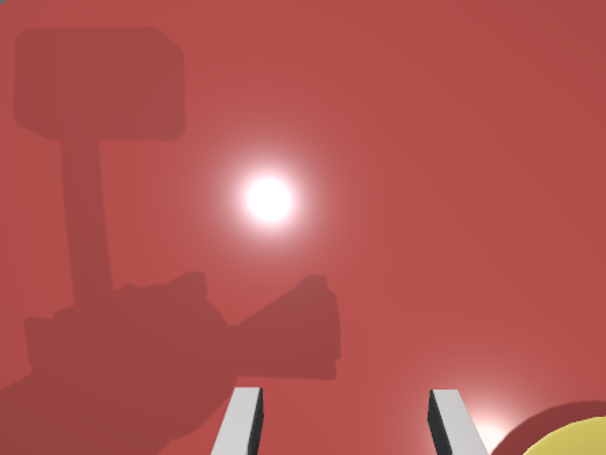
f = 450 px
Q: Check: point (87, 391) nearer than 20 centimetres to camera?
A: no
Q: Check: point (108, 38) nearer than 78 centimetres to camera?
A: yes
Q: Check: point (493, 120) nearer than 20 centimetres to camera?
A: no
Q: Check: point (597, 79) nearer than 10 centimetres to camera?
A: no
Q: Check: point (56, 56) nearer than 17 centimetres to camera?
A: no
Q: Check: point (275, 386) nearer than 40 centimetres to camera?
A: yes
